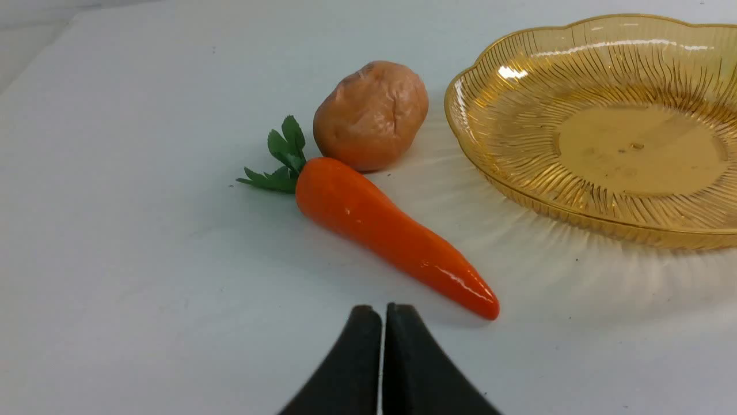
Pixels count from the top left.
**In this image, which is closer: pixel column 147, row 63 or pixel column 38, row 177?**
pixel column 38, row 177

**Length of the straight line joining pixel column 38, row 177 and pixel column 34, row 21 (inches)?**
15.4 inches

**What's the camera depth reading for pixel column 38, row 29 (inches)?**
25.2 inches

**Is pixel column 219, row 296 further back in the scene than pixel column 501, row 139? Reply YES or NO.**
NO

**Find the depth of pixel column 34, row 21. Use inches.**
26.1 inches

**Give the depth of pixel column 525, row 360 relative to the camera. Use inches.**
9.4 inches

**Could you tell me how far apart pixel column 525, row 360 and pixel column 147, row 63 really are (inches)?**
18.7 inches

